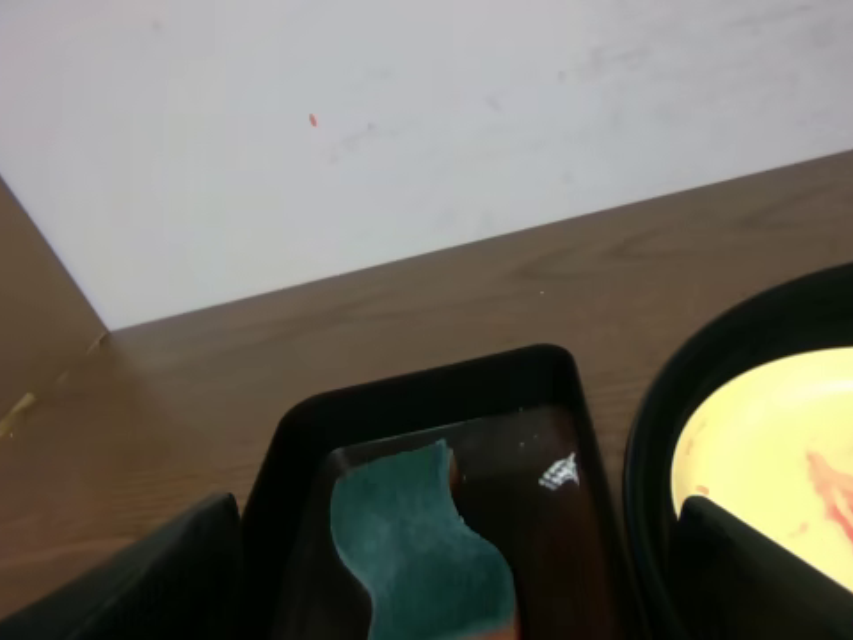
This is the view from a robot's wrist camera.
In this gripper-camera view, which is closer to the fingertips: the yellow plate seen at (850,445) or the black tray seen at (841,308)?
The yellow plate.

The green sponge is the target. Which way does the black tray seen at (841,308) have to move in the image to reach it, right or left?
Left.

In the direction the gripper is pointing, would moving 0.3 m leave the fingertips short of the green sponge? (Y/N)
N.

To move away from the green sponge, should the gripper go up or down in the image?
Up.

